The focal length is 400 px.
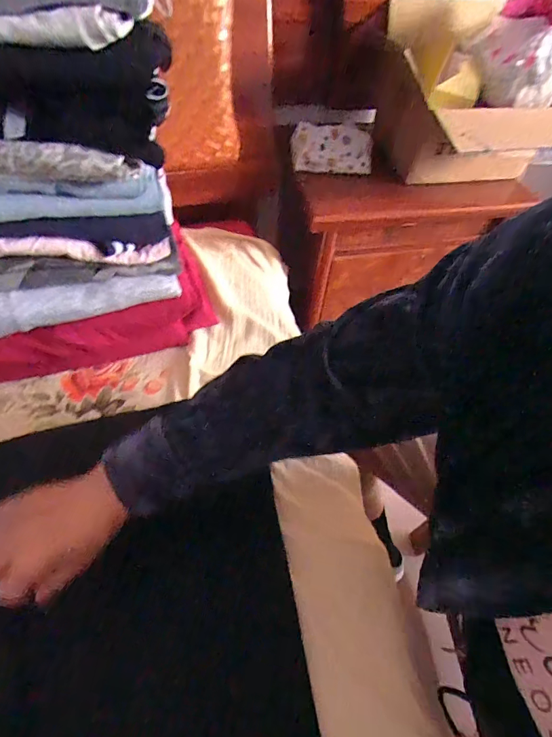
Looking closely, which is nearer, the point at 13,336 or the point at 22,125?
the point at 22,125

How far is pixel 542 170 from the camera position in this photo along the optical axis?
1.809 feet

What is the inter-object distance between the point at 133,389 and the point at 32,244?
0.19 meters

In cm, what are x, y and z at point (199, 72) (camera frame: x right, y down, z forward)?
(-10.4, -40.2, 53.7)

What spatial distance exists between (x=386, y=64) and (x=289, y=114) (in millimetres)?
206

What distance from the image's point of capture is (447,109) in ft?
1.72

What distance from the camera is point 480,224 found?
2.159 feet

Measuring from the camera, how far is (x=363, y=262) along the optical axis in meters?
0.70

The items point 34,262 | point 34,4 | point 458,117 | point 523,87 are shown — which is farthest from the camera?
point 523,87

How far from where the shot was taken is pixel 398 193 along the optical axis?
2.160 ft

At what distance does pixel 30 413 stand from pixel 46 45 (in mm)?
363

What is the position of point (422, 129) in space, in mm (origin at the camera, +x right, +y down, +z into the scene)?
(198, -323, 535)

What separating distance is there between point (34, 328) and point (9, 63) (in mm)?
246

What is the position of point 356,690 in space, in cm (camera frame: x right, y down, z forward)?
(7.0, 28.0, 34.5)

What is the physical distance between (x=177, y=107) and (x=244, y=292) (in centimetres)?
27.0

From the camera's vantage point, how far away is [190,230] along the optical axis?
661mm

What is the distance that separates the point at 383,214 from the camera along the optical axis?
597 mm

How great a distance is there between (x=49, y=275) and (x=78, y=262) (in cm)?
3.7

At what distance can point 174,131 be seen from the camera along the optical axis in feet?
1.90

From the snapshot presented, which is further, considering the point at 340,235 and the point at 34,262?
the point at 340,235

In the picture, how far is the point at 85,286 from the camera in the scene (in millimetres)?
454

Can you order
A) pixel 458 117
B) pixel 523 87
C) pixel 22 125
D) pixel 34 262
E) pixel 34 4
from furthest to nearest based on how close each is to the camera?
pixel 523 87 > pixel 458 117 > pixel 34 262 > pixel 22 125 > pixel 34 4
